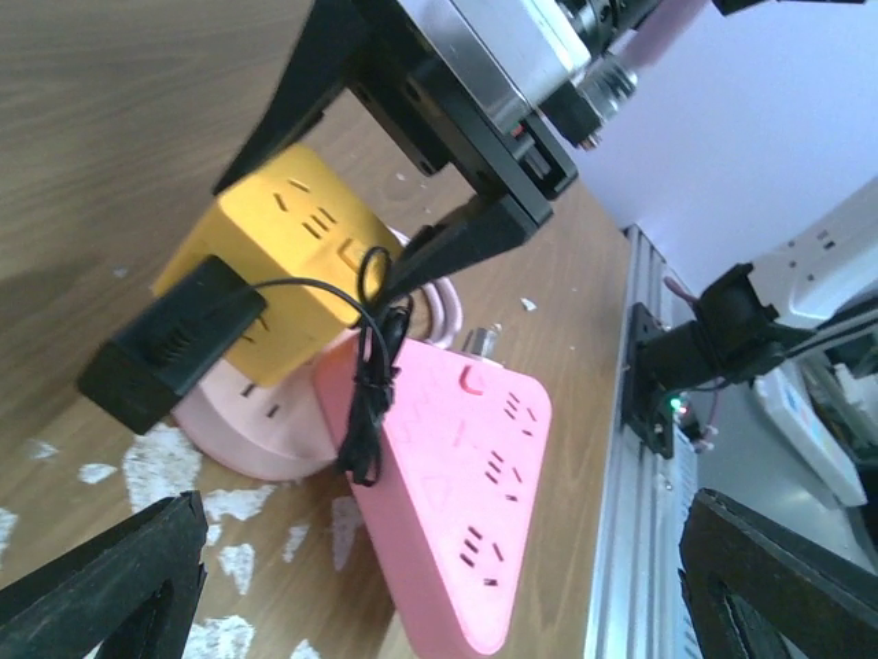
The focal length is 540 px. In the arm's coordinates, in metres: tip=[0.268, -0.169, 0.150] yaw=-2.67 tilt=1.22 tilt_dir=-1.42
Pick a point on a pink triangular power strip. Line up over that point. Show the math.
Pink triangular power strip: at (446, 514)
Spot straight below the gripper: (166, 631)
Offset right in the picture ≈ 0.076 m
Offset up in the picture ≈ 0.042 m
Picture right, in the arm's axes = (cos(yaw), sin(yaw)) = (cos(-2.67), sin(-2.67)) = (-0.891, -0.454)
Picture up, in the arm's axes = (-sin(yaw), cos(yaw)) = (0.454, -0.891)
Move = offset right * picture right + offset up * picture up = 0.076 * (-0.891, -0.454) + 0.042 * (0.454, -0.891) = (-0.049, -0.072) m
Goal = tip + move = (0.268, -0.169) + (-0.049, -0.072) = (0.219, -0.241) m
Length of the move = sqrt((-0.049)^2 + (-0.072)^2) = 0.087 m
Lined up before the move (within 0.02 m)? 0.087 >= 0.02, so no
